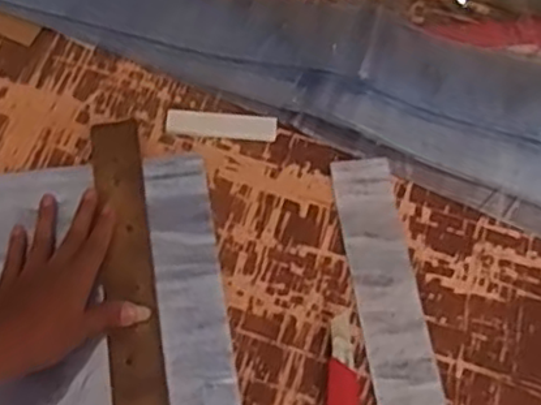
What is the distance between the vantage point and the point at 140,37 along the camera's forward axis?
0.830 metres

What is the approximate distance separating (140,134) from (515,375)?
42.7cm

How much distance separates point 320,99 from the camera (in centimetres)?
80.6

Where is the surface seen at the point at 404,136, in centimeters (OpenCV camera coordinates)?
(14.1, -7.0, 80.6)

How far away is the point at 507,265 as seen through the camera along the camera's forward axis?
76.4cm

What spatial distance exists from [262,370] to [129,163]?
239 mm

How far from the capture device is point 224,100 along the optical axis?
2.672ft

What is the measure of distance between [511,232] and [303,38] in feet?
0.976

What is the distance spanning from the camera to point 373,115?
80.8 centimetres

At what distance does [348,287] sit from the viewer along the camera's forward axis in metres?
0.739

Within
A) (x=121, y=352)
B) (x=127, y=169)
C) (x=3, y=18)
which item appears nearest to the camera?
(x=121, y=352)

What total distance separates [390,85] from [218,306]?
0.301 metres

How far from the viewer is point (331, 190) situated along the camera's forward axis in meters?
0.781

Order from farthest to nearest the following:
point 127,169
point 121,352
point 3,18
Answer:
point 3,18 → point 127,169 → point 121,352

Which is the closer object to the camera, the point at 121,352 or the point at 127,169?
the point at 121,352

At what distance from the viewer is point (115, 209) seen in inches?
28.56

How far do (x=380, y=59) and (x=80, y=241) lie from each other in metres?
0.371

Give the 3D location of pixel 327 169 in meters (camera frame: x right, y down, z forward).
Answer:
(0.059, -0.034, 0.789)

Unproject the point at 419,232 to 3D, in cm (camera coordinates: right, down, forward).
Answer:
(14.8, 2.9, 77.0)

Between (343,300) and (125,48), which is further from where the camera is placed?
(125,48)

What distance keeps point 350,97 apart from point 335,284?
0.668ft

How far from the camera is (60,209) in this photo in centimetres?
72.6
